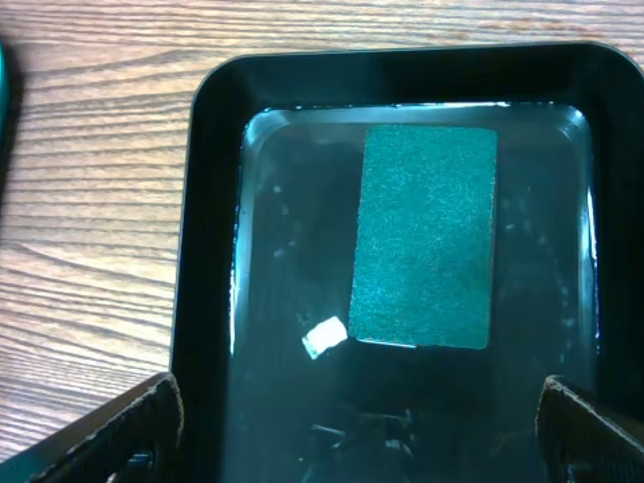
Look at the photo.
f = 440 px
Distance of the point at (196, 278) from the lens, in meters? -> 0.200 meters
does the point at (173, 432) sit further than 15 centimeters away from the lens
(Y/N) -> N
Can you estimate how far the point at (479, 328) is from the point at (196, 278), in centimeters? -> 12.3 centimeters
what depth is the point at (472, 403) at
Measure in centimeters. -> 19.2 centimeters
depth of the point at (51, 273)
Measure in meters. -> 0.250 meters
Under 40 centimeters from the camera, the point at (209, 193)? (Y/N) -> Y
